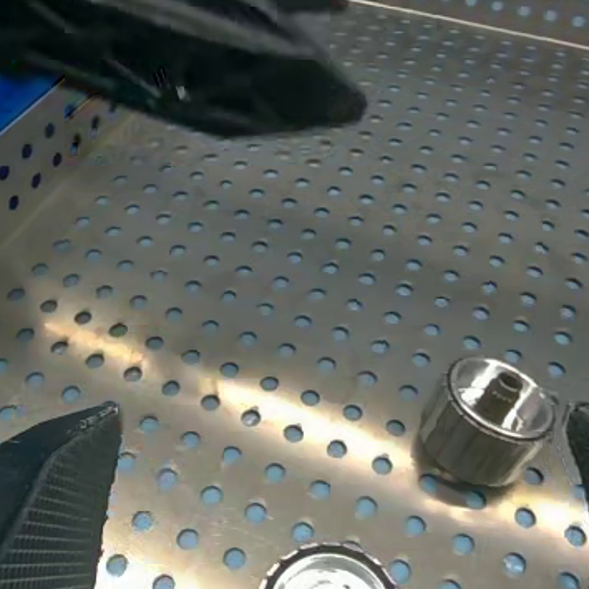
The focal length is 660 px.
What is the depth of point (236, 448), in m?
0.222
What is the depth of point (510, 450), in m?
0.196
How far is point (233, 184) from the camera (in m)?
0.307
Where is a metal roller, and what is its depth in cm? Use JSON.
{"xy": [488, 417], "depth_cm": 20.2}
